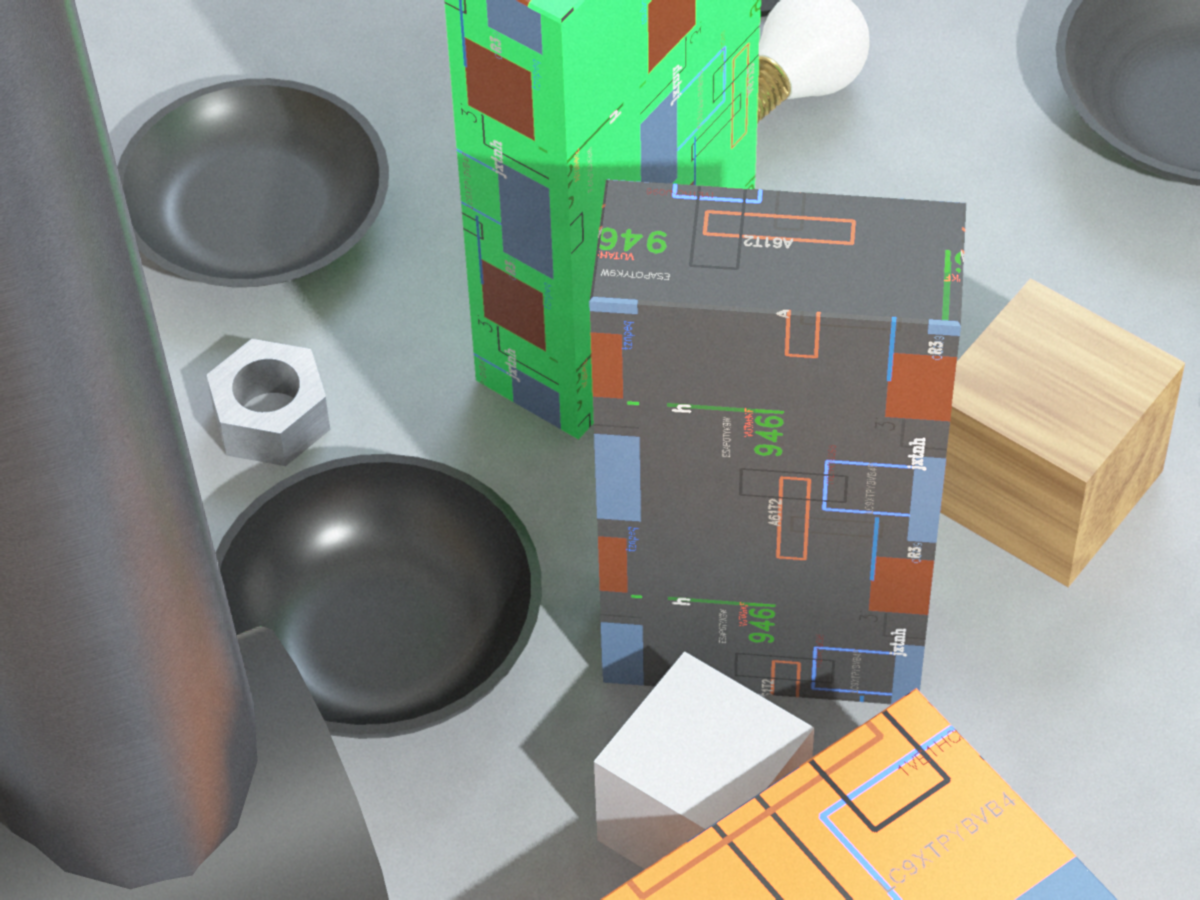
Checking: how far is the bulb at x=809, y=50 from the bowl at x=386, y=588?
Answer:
22.8 cm
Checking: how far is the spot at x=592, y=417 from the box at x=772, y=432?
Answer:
16.2 cm
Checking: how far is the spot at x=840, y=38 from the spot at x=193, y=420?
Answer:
23.8 cm
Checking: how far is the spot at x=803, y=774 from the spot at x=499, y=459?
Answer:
17.9 cm
